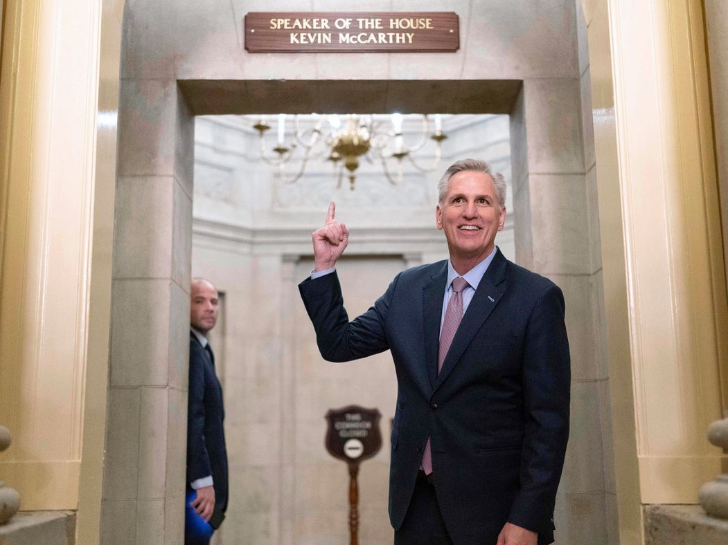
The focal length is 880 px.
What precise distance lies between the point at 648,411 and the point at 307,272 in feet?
22.4

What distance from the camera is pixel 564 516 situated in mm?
3680

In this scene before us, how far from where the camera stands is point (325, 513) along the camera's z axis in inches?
347

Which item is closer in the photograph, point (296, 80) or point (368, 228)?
point (296, 80)

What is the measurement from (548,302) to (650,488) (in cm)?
61

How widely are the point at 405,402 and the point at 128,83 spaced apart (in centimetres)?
232

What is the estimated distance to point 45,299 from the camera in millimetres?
2577

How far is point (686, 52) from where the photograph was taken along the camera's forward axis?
2692 mm

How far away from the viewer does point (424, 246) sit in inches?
360

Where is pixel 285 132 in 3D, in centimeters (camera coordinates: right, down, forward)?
(-85, -153, 964)

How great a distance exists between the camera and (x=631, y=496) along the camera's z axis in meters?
2.53

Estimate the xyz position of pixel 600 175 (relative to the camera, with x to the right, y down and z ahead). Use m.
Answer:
(0.77, -0.31, 2.84)

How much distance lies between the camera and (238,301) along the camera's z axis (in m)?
8.94

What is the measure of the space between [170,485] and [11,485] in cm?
134

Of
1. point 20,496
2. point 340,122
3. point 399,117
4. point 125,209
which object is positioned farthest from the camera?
point 340,122

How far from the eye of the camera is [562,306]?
94.6 inches

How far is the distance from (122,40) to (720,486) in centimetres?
315

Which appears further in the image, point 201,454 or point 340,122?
point 340,122

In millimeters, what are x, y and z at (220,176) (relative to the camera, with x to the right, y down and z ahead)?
(-1463, -987, 9018)

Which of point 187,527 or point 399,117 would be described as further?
point 399,117

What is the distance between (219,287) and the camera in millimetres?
8827

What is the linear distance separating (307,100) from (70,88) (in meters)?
1.68

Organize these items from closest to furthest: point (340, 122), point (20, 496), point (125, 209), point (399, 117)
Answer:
point (20, 496) → point (125, 209) → point (399, 117) → point (340, 122)
